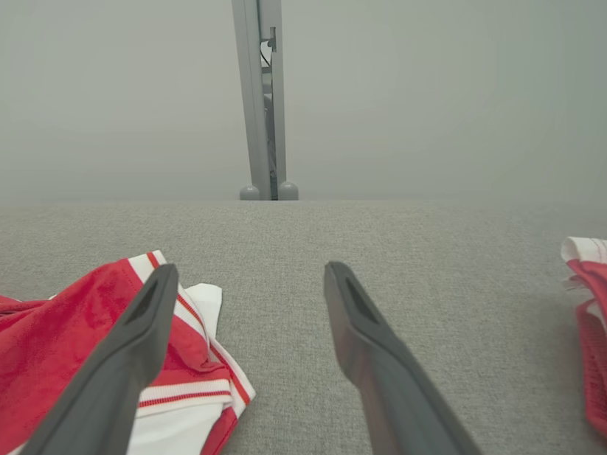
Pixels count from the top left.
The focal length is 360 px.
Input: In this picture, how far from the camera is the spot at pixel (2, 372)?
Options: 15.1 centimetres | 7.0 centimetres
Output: 15.1 centimetres
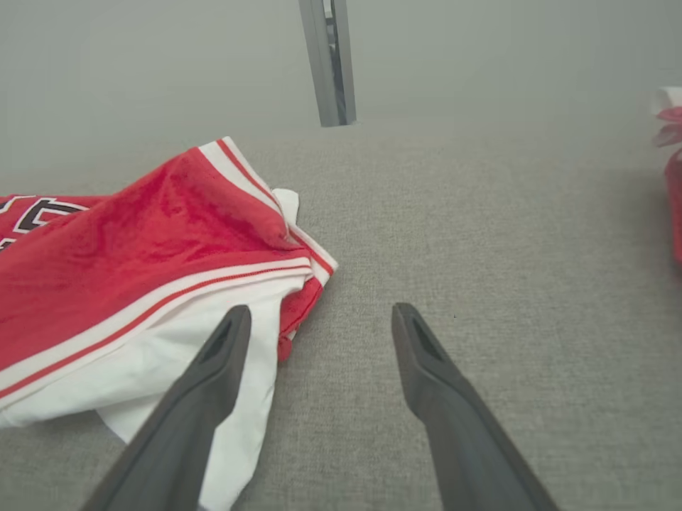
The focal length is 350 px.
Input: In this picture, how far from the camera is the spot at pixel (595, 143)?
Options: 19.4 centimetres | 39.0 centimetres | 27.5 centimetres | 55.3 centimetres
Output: 27.5 centimetres
